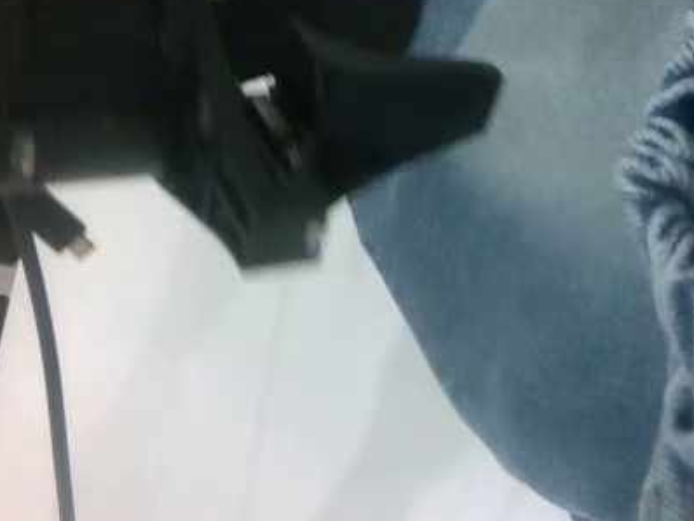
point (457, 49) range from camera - 431 millimetres
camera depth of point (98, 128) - 285 millimetres
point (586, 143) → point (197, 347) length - 336 millimetres
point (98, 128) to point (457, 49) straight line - 190 millimetres
